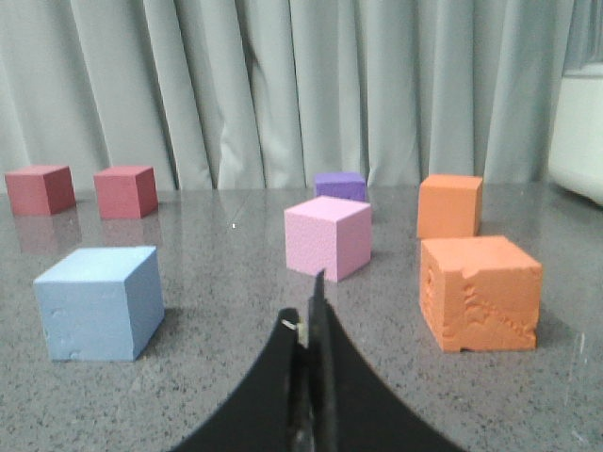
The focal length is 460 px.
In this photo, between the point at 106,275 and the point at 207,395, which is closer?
the point at 207,395

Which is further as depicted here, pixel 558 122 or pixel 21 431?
pixel 558 122

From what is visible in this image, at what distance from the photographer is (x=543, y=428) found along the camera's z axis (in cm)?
24.5

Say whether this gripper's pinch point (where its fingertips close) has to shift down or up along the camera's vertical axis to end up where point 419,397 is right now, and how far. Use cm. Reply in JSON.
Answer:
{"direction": "down", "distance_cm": 7.4}

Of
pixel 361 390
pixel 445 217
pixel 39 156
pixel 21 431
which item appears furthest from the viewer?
pixel 39 156

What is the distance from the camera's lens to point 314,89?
72.3 centimetres

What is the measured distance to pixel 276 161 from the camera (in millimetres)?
770

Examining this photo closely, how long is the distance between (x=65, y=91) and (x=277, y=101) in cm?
34.2

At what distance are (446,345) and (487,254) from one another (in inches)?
2.66

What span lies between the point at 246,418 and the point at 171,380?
0.25 meters

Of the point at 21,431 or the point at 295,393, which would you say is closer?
the point at 295,393

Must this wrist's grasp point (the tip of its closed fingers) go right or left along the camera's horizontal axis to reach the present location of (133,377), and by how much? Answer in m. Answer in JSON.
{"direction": "left", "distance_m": 0.109}

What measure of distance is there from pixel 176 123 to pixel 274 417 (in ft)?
2.38

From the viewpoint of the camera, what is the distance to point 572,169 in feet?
1.99

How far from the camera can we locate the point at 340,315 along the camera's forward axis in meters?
0.36

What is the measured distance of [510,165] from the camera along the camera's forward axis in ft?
2.45

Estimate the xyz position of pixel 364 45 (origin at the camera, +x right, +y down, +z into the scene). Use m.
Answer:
(0.101, -0.260, 0.715)

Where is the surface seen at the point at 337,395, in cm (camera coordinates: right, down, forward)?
(0.6, 2.9, 7.5)

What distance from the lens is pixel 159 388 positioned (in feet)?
0.95

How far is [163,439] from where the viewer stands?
0.815 feet

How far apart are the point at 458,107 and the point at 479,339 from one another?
1.626 ft

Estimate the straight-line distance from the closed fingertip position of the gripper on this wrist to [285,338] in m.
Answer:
0.02

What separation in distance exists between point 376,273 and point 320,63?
39.9 centimetres

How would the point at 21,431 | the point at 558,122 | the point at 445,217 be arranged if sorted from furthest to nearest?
the point at 558,122 → the point at 445,217 → the point at 21,431

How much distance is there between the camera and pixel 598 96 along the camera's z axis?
549 millimetres

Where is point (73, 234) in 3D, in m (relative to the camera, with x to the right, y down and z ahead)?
(-0.278, 0.024, 0.578)

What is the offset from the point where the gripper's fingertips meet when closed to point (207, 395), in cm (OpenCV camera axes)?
(-5.7, 7.6, 16.4)
